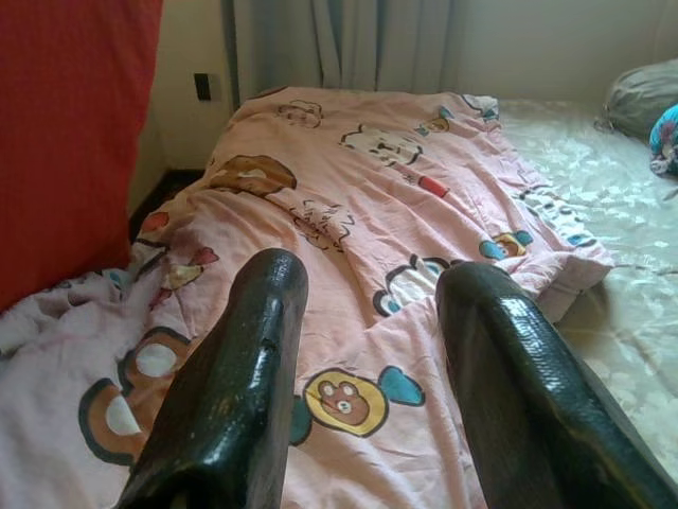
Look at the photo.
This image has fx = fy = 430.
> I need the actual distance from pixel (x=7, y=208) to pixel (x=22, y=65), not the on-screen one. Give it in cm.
12 centimeters
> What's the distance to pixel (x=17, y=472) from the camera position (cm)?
30 centimeters
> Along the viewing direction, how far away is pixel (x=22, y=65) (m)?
0.33 meters
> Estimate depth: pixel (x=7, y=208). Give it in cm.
37 centimeters
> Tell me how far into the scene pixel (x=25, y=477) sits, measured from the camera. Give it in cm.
30 centimeters
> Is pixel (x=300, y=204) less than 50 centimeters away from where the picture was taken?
no
